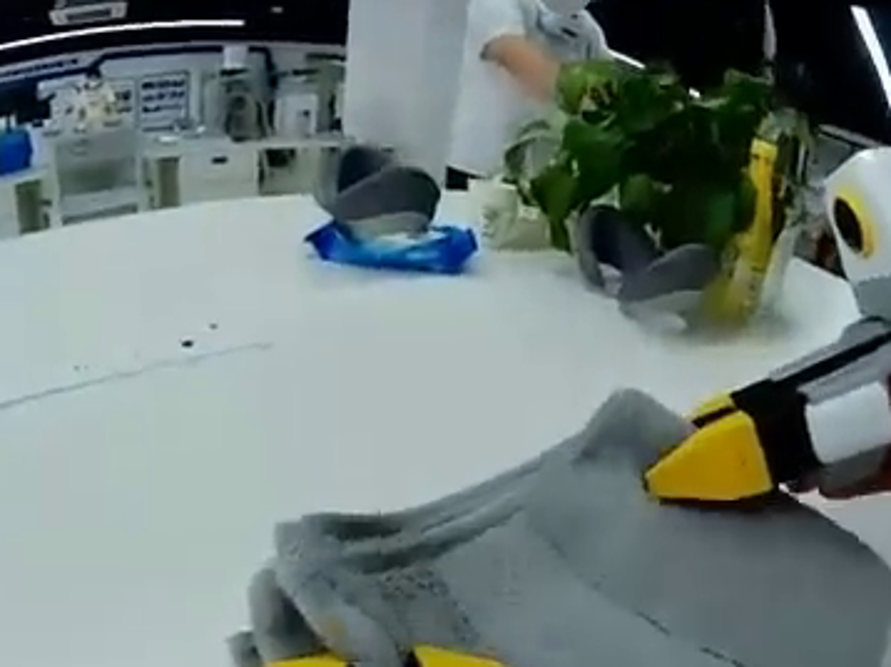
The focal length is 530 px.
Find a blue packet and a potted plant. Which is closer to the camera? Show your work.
Blue packet: at (439, 252), depth: about 52.3 cm
Potted plant: at (700, 167), depth: about 44.7 cm
Compare the depths: 44.7 < 52.3
Closer: potted plant
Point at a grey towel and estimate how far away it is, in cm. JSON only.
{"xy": [705, 645], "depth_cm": 12.9}
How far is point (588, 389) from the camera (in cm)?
33.8
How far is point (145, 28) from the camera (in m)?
4.386
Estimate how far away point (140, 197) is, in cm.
213.2
